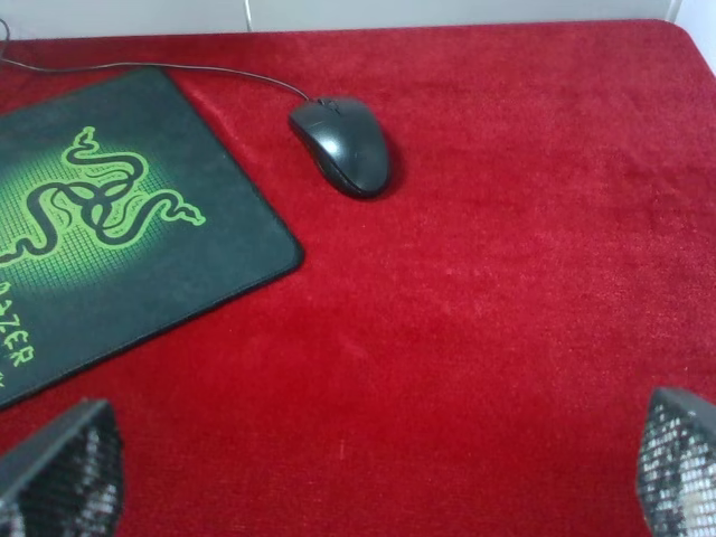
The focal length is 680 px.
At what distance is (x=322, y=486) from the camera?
37.1cm

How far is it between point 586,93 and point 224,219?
326mm

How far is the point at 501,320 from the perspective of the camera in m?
0.436

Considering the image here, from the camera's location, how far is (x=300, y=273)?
463 millimetres

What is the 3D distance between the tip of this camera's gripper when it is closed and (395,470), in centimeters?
26.9

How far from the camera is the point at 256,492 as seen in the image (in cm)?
37.0

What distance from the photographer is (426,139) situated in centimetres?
55.0

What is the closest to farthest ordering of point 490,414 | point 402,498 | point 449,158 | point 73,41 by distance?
point 402,498
point 490,414
point 449,158
point 73,41

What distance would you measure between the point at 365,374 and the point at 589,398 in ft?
0.432

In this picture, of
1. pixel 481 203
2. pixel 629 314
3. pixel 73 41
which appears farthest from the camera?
pixel 73 41

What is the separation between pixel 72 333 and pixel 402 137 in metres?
0.287

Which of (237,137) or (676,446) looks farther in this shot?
(237,137)

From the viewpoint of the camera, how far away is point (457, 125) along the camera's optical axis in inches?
22.04

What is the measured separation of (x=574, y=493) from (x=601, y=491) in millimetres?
14

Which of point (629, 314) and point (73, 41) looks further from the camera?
point (73, 41)

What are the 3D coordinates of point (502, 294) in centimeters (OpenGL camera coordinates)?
(9.4, -1.7, -44.9)

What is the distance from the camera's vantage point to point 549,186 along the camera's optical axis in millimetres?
513

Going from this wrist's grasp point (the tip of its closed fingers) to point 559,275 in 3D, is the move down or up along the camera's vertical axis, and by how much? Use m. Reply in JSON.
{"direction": "up", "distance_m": 0.025}

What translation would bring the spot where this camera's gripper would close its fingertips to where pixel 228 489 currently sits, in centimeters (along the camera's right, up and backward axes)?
(-7.4, -8.9, -25.1)

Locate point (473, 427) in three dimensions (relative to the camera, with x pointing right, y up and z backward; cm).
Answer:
(6.5, -9.1, -39.0)

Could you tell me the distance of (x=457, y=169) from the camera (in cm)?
52.7

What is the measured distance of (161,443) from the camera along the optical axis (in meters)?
0.388

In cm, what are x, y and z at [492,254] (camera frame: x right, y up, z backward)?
(9.2, 1.0, -47.1)

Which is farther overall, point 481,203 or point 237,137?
point 237,137

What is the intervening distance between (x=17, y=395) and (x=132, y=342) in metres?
0.070

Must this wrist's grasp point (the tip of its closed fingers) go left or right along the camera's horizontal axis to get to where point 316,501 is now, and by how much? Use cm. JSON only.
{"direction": "left", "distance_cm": 2.6}

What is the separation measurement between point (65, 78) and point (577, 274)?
467 millimetres
